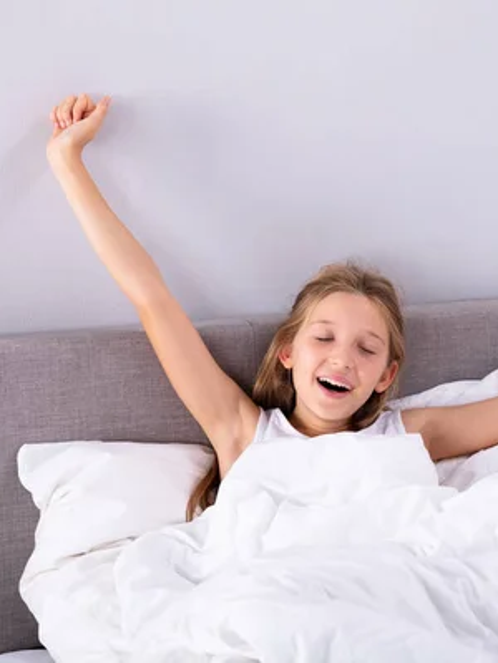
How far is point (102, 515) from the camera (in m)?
1.816
